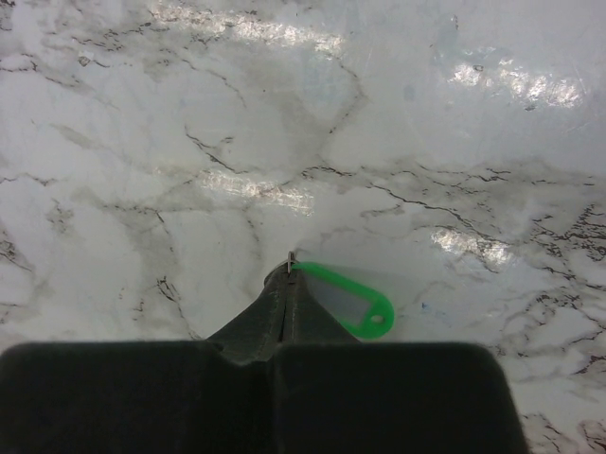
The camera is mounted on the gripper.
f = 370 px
which one is more distant pixel x=426, y=81 or pixel x=83, y=47
pixel x=83, y=47
Is pixel x=277, y=117 nearer to the camera than pixel x=32, y=320, or the other way round?
pixel x=277, y=117
what is distance of pixel x=339, y=150 to the camera
13.6 centimetres
Compute the depth of pixel x=200, y=38 in camera coordinates.
13.4 centimetres
